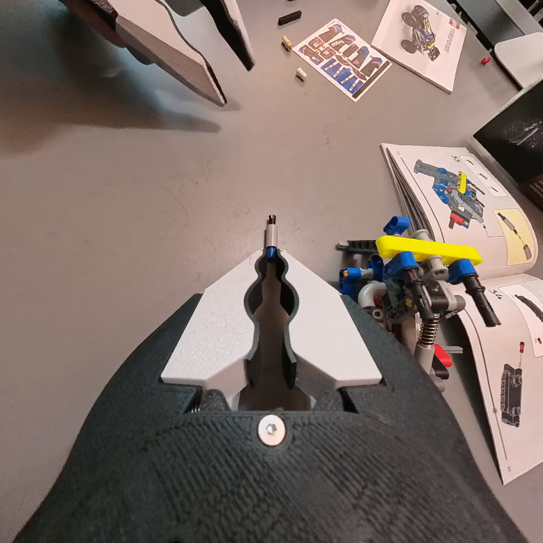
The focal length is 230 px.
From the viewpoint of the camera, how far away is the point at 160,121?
16.5 cm

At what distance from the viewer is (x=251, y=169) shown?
17.2 centimetres

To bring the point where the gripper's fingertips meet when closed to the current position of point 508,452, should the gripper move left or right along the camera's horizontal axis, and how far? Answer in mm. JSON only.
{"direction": "right", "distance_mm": 159}

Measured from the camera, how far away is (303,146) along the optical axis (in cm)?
18.9

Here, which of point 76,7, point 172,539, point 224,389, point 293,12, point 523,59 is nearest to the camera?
point 172,539

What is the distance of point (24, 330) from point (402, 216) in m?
0.260

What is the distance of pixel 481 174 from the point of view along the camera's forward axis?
0.700ft

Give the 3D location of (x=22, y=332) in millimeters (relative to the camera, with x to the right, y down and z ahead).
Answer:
(-126, 31, 115)

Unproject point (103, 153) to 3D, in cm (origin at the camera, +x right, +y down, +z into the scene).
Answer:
(-11.1, -7.8, 15.0)

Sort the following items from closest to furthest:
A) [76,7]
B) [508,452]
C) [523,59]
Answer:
[76,7] < [508,452] < [523,59]

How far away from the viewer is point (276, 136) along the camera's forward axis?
185 millimetres

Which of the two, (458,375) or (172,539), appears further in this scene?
(458,375)

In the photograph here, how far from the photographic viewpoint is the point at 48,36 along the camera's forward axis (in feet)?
0.535

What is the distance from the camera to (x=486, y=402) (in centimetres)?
15.3

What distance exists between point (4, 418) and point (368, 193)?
10.19 inches

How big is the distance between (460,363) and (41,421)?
0.831 feet

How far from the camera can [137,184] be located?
0.490ft

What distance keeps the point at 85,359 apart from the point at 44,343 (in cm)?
2.1

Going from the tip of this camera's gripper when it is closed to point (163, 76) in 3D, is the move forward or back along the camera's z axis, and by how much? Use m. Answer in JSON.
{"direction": "forward", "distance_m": 0.024}

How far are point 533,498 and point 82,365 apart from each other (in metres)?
0.290

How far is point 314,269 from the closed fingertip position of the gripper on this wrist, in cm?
3.4

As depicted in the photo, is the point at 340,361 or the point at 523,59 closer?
the point at 340,361

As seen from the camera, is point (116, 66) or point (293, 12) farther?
point (293, 12)

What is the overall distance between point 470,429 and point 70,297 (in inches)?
10.33

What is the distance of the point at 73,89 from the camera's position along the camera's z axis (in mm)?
157

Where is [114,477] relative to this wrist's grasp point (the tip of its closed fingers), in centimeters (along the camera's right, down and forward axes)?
(-2.9, 5.3, -11.0)

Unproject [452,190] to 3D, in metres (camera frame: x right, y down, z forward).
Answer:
(0.153, -0.069, 0.193)
